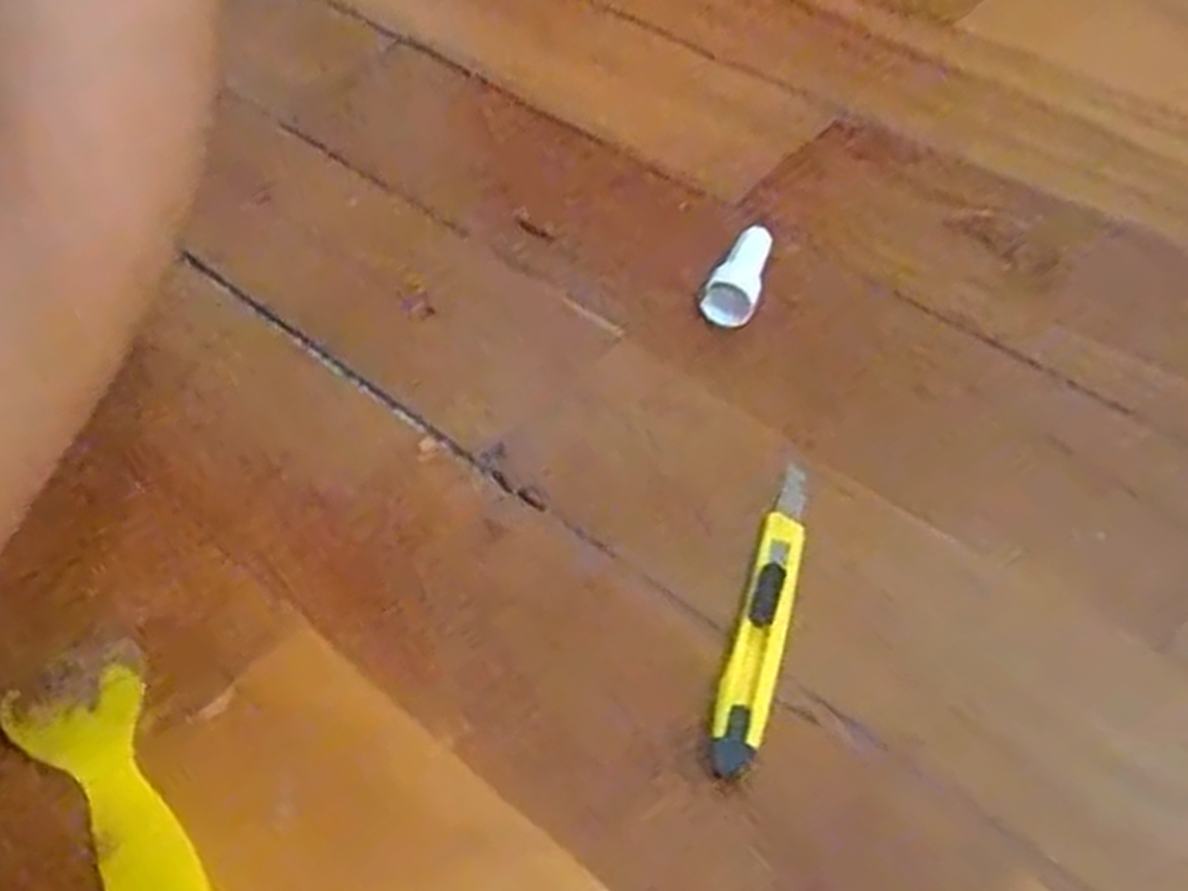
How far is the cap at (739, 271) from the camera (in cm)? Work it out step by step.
Edges: (765, 226), (714, 328)
Actual size across the line of sight ≈ 4.7 cm
Size in pixels = √((765 - 714)² + (328 - 226)²) = 114 px
Focal length ≈ 1170 px
Distance = focal length · actual size / size in pixels = 1170 · 4.7 / 114 = 48.2 cm
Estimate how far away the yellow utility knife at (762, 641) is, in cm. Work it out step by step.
Edges: (800, 470), (724, 779)
Actual size across the line of sight ≈ 10.7 cm
Size in pixels = √((800 - 724)² + (779 - 470)²) = 318 px
Distance = focal length · actual size / size in pixels = 1170 · 10.7 / 318 = 39.4 cm
